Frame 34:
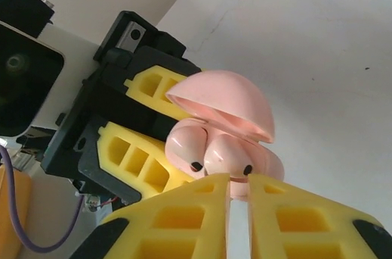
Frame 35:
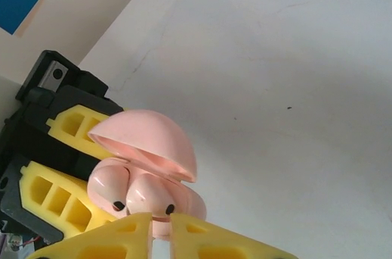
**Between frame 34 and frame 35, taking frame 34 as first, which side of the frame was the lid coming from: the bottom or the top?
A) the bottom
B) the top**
B

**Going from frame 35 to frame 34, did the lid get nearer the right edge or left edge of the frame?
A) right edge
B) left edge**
A

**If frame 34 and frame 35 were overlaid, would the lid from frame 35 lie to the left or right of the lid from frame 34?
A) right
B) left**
B

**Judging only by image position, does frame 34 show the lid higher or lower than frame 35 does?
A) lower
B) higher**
B

